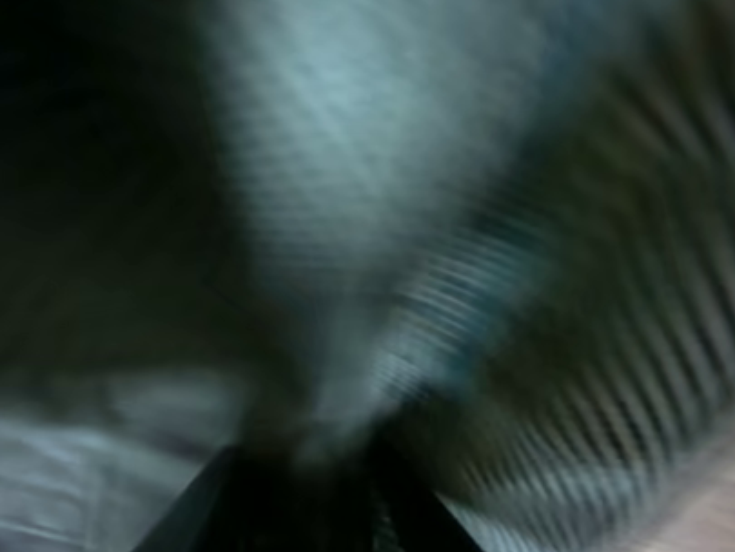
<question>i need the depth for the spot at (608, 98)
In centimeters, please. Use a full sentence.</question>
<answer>The distance between the lens and the spot at (608, 98) is 7.0 centimeters.</answer>
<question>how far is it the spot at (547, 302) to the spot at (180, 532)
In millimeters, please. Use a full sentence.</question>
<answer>The Euclidean distance from the spot at (547, 302) to the spot at (180, 532) measures 61 millimeters.</answer>
